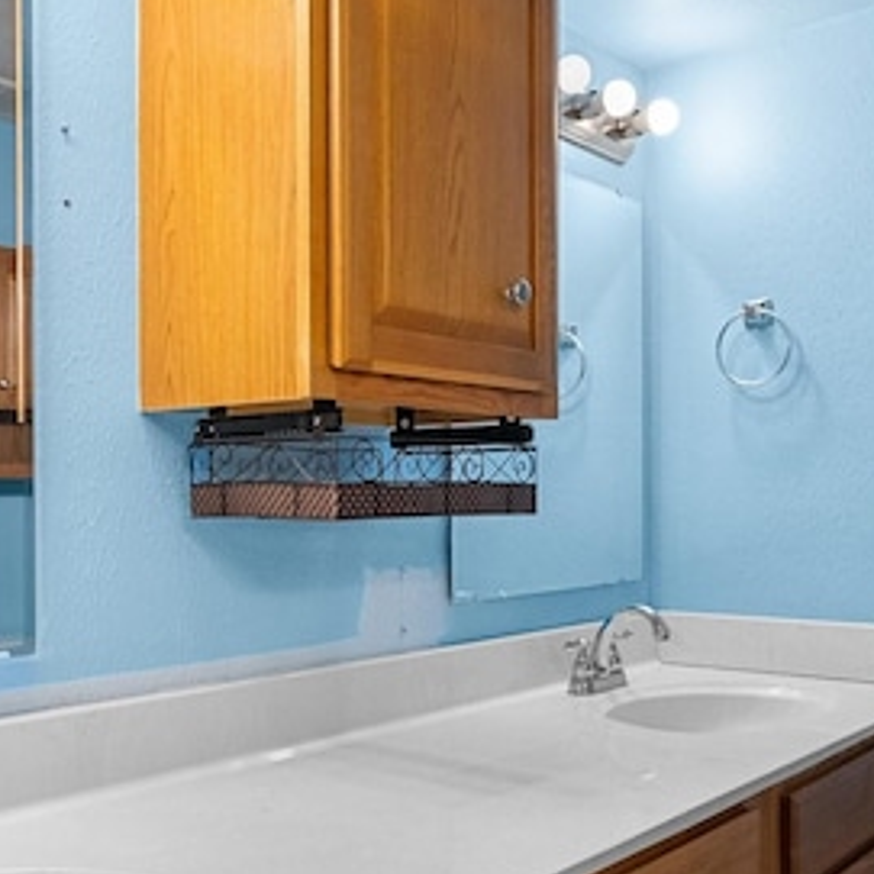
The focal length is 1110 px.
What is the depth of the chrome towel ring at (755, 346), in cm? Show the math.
Endpoints: (756, 297), (756, 395)
Real size ≈ 18.9 cm
Size in pixels = 395 − 297 = 98 px
Distance = focal length × real size ÷ size in pixels = 1110 × 18.9 ÷ 98 = 214.1 cm
